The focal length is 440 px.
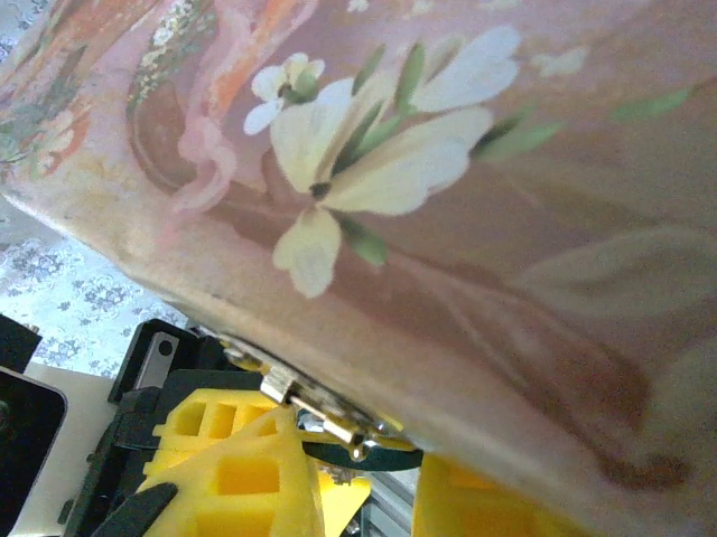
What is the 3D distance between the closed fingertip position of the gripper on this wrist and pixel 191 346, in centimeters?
12.1

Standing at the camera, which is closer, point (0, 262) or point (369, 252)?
point (369, 252)

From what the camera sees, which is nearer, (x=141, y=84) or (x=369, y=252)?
(x=369, y=252)

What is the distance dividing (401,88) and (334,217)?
0.025 m

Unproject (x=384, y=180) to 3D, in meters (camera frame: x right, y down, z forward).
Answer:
(0.004, -0.014, 0.068)

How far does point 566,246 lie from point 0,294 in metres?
0.636

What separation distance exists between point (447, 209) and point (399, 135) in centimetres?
1.6

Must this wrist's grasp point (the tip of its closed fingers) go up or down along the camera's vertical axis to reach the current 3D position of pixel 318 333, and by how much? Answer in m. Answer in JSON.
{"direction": "up", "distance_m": 0.026}

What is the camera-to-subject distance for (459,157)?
0.209ft

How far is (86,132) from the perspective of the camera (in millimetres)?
108

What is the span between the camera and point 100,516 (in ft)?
0.461

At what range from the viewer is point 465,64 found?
68 millimetres

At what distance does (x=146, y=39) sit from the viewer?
112 mm

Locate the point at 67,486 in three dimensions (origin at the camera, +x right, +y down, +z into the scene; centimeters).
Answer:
(-9.7, 7.2, 14.3)

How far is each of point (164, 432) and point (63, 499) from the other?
0.135 feet

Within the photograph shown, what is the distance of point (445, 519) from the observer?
0.059 metres

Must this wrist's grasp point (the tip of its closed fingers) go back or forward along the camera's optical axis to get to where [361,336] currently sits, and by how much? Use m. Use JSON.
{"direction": "back", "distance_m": 0.032}

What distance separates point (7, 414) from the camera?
121 millimetres

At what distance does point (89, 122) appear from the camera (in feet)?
0.358

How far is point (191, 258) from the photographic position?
8.0cm

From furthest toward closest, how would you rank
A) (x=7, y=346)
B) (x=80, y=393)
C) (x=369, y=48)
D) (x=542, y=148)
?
(x=80, y=393) → (x=7, y=346) → (x=369, y=48) → (x=542, y=148)

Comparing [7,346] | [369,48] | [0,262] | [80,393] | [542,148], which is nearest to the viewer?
[542,148]

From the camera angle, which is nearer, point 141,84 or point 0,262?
point 141,84

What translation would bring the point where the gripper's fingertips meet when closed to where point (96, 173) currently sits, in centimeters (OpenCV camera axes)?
(-6.2, -5.7, 0.7)

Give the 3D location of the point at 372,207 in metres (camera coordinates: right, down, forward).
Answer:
(0.002, -0.009, 0.068)

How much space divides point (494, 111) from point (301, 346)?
0.146 feet

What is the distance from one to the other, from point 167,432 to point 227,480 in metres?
0.086
